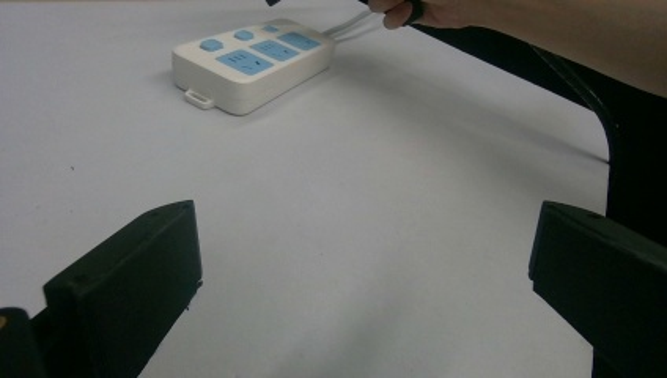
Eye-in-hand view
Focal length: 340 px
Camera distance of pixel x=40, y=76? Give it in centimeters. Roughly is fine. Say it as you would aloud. Twenty-four centimetres
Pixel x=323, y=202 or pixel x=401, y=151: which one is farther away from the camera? Pixel x=401, y=151
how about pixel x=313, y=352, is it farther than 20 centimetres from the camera No
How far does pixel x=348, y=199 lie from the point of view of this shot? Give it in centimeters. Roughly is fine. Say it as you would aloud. Twenty-three centimetres
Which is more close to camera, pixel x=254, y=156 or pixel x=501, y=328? Pixel x=501, y=328
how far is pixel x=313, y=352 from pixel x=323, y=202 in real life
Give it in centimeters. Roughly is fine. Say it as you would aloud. Nine centimetres
